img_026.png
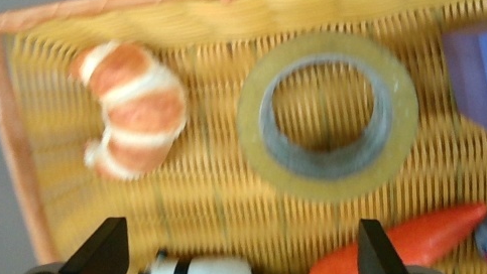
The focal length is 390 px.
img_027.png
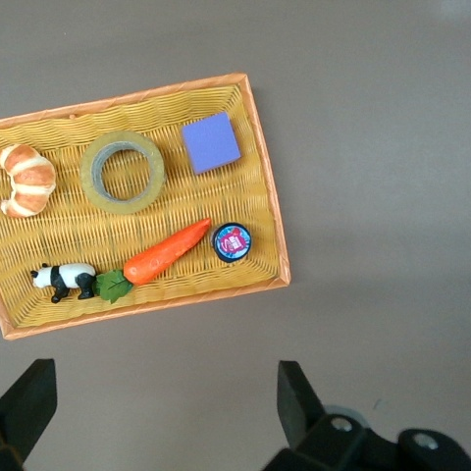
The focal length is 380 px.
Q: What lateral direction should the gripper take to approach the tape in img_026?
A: right
